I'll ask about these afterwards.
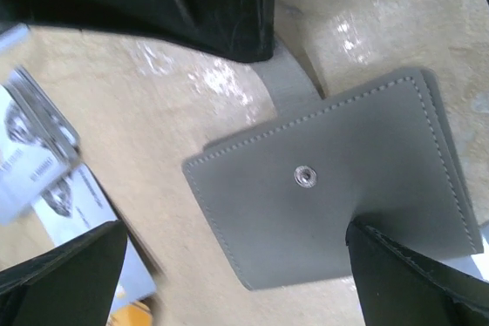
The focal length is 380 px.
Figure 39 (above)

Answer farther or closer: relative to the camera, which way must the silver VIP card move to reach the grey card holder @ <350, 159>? closer
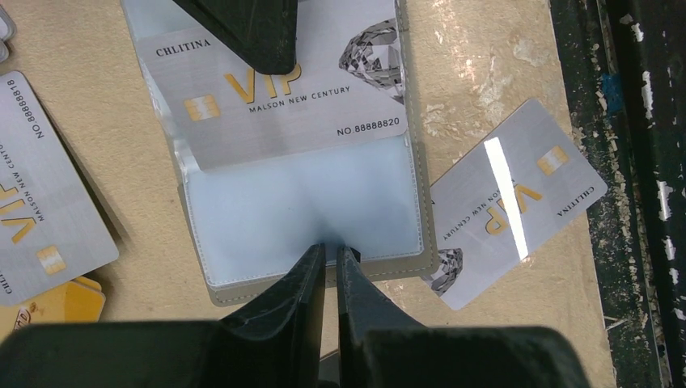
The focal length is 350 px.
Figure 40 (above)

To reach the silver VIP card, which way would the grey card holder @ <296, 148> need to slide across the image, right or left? right
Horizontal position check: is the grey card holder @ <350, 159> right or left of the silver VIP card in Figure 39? right
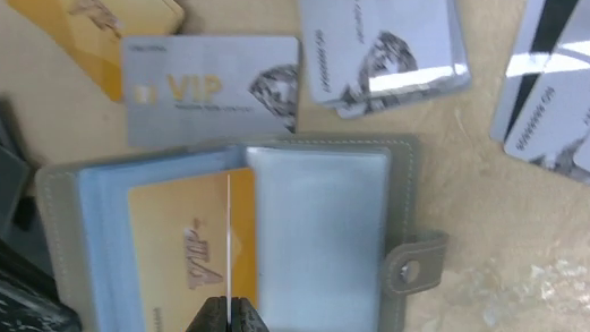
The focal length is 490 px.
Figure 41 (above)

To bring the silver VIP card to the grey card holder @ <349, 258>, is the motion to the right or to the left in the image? right
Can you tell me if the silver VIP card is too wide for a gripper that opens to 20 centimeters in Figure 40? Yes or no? no
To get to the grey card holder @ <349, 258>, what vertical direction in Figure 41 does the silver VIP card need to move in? down
